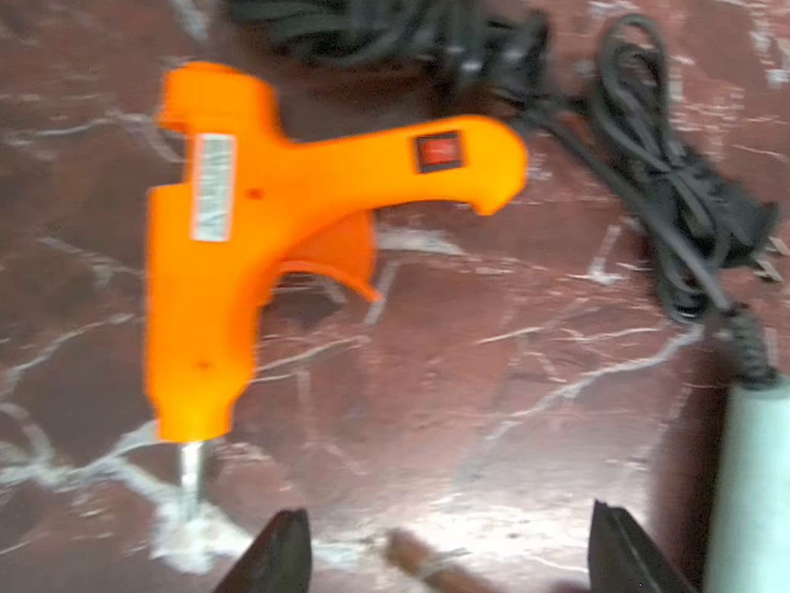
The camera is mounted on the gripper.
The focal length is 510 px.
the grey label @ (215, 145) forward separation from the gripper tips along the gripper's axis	8.0 centimeters
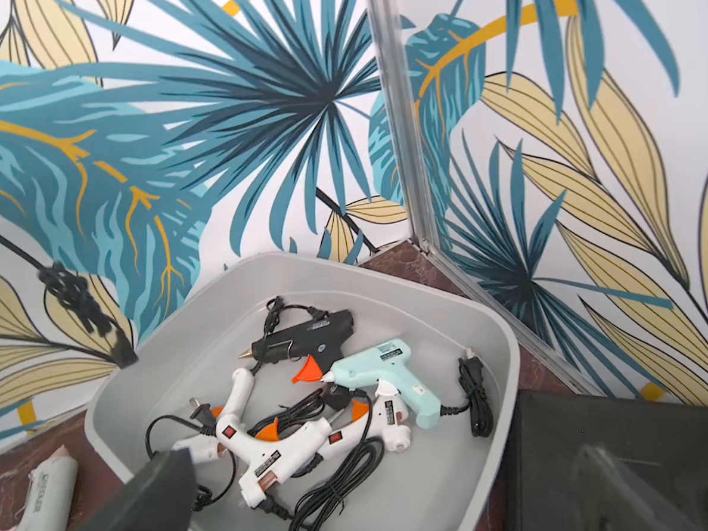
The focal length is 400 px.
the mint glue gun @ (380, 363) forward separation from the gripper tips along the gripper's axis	31.0 centimeters
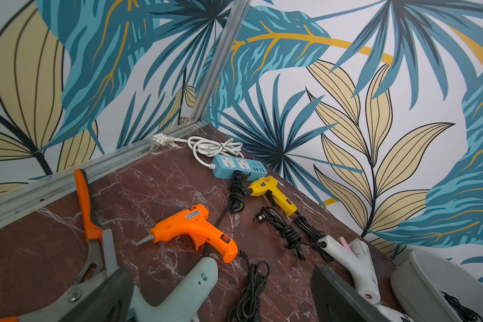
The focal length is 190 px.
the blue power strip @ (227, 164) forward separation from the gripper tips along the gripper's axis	35.0 centimeters
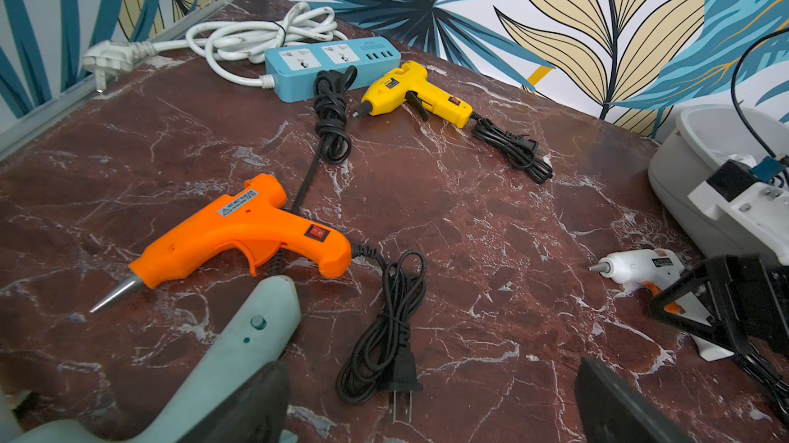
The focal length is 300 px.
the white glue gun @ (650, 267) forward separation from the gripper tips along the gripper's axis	18.4 centimeters
